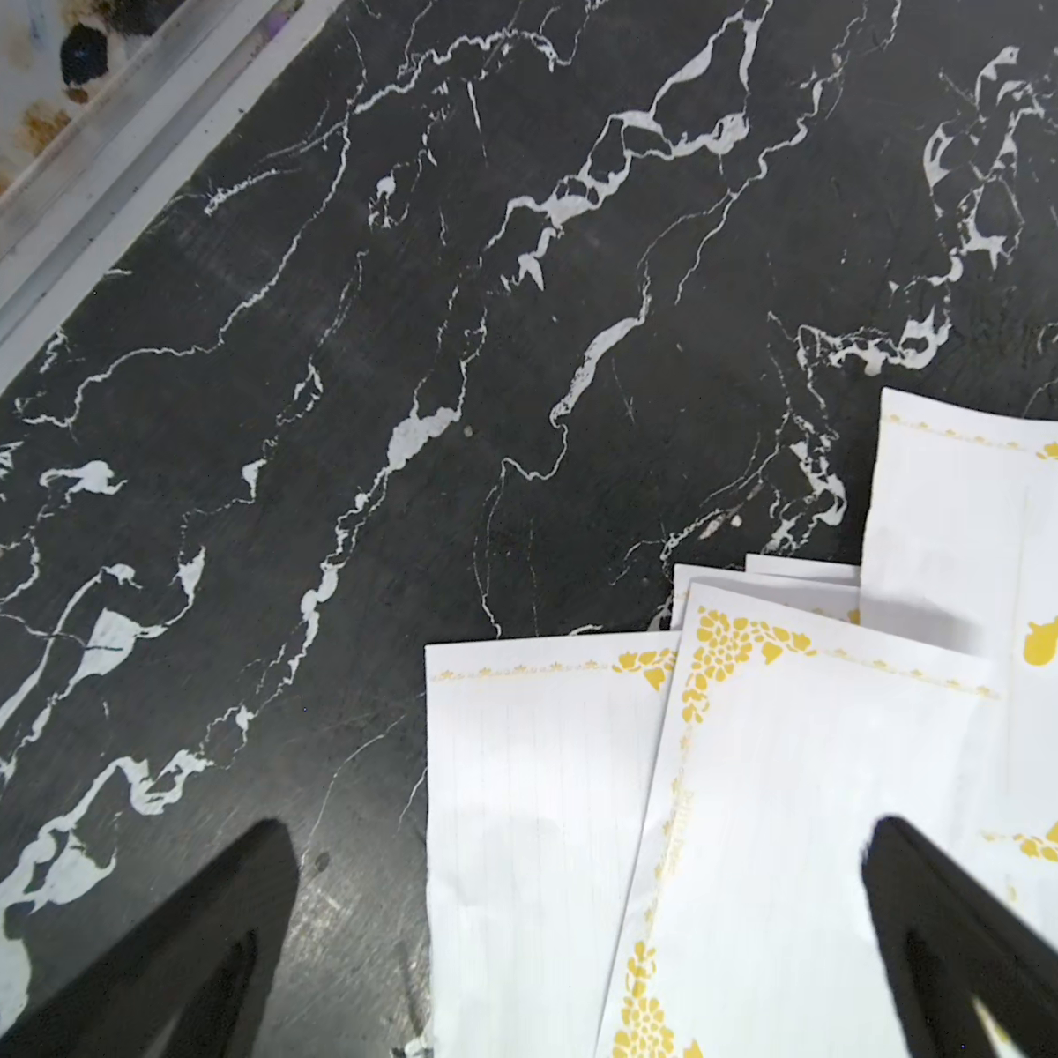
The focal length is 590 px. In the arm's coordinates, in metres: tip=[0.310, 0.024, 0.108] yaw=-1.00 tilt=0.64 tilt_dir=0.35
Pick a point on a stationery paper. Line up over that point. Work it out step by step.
Stationery paper: at (544, 711)
Where the gripper would land: (534, 734)
Gap right in the image ≈ 0.003 m
Gap up in the image ≈ 0.007 m
Image right, in the arm's axes = (cos(yaw), sin(yaw)) = (cos(-1.00), sin(-1.00)) = (0.540, -0.841)
Image up, in the arm's axes = (-sin(yaw), cos(yaw)) = (0.841, 0.540)
Move = gap right × image right + gap up × image up = 0.003 × (0.540, -0.841) + 0.007 × (0.841, 0.540) = (0.008, 0.001) m
New position = tip + move = (0.310, 0.024) + (0.008, 0.001) = (0.318, 0.025) m
Distance to move = √(0.008² + 0.001²) = 0.008 m
Lined up before moving (within 0.02 m)? 0.008 < 0.02, so yes
